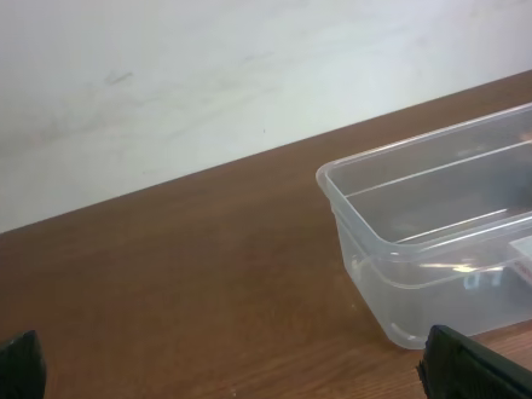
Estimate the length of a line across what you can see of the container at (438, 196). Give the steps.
Physical span ≈ 15.9 cm
Edges: (464, 124), (522, 321)
Apparent span = √((522 − 464)² + (321 − 124)²) = 205 px
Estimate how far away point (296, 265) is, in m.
0.379
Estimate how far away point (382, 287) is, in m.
0.246
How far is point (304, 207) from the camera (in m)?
0.466
